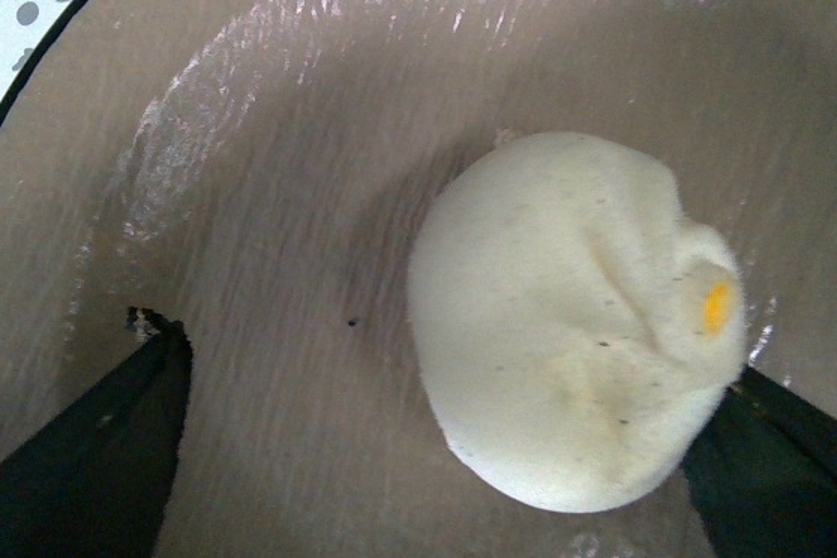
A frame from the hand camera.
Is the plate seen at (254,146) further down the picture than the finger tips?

no

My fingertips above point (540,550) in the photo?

yes

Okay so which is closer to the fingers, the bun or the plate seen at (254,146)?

the bun

